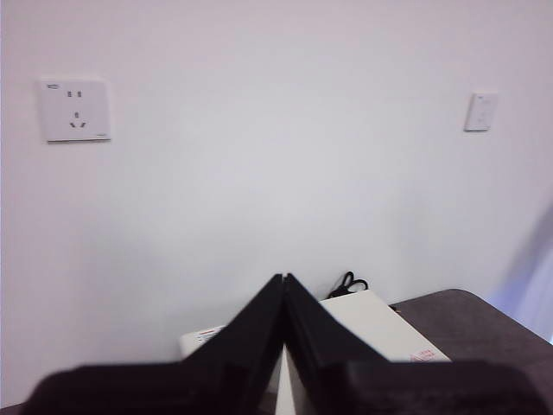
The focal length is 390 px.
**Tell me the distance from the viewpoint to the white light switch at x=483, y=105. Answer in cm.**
95.4 cm

